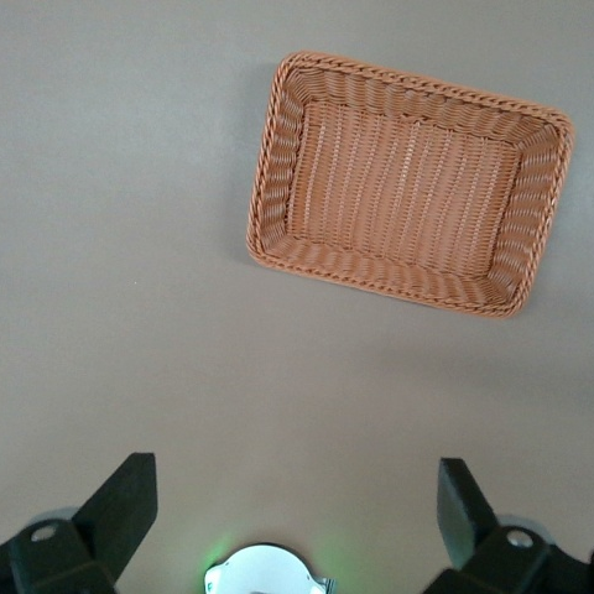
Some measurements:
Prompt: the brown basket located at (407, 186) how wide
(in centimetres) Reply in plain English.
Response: Edge to edge, the brown basket located at (407, 186) spans 34.1 cm.

